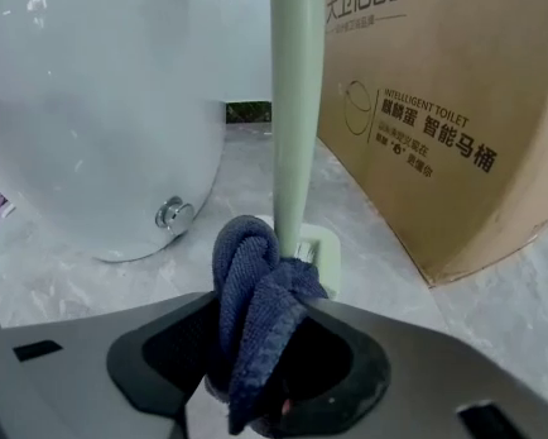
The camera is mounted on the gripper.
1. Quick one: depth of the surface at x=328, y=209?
380 millimeters.
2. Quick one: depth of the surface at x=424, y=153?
244 millimeters.
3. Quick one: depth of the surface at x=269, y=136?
673 millimeters.
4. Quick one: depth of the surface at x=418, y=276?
270 millimeters.
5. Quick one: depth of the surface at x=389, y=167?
329 millimeters.
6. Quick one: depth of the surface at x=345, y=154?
489 millimeters.
